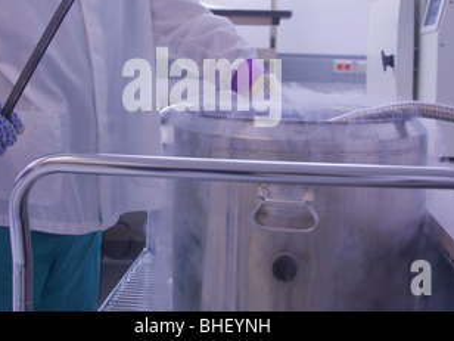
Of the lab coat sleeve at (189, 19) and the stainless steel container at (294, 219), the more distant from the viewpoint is the lab coat sleeve.
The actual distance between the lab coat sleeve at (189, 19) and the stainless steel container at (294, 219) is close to 74.3 centimetres.
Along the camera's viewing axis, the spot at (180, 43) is 160.7 centimetres out.
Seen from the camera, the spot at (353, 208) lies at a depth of 101.5 centimetres.
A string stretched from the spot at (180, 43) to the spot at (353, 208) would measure 73.7 centimetres.
